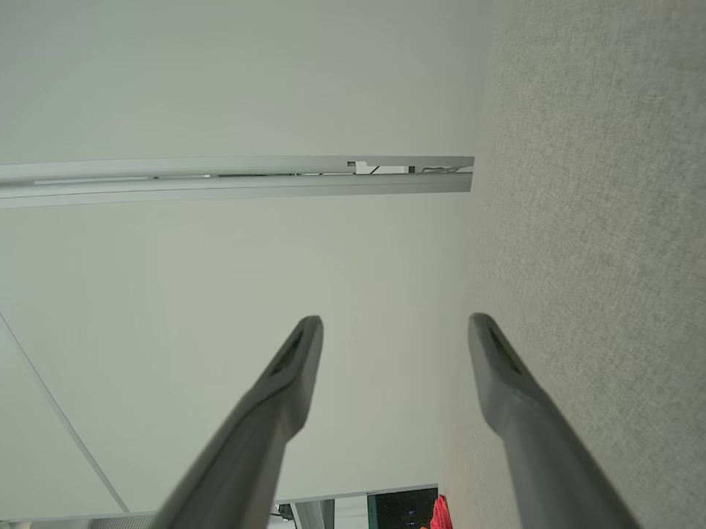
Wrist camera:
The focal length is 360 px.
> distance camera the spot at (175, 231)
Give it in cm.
~73.8 centimetres.
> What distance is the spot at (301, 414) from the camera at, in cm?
~8.4 centimetres.
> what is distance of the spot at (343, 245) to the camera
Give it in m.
~0.746 metres.
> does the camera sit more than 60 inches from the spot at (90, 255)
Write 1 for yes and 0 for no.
0
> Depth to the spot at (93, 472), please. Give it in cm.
~104.3 centimetres.
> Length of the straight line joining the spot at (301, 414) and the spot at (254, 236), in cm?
~68.8 centimetres.
